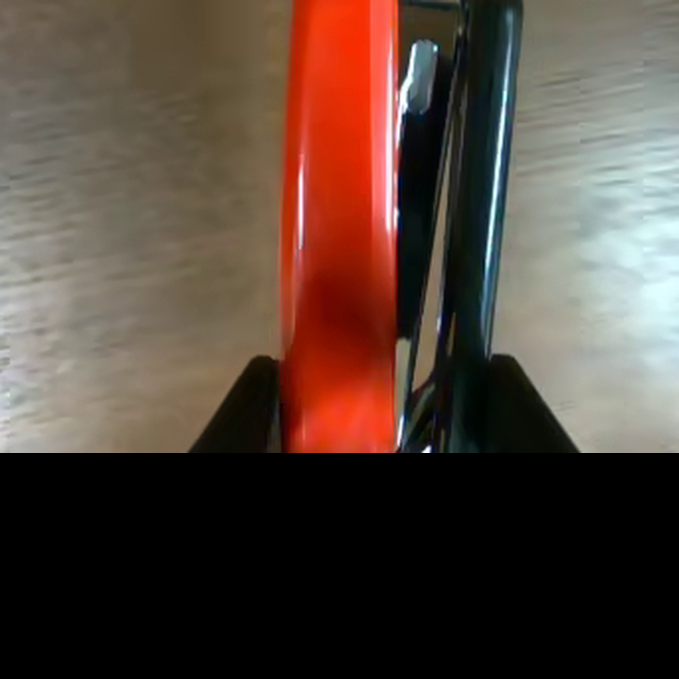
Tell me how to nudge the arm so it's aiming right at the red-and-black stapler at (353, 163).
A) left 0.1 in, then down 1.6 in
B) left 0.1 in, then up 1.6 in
B
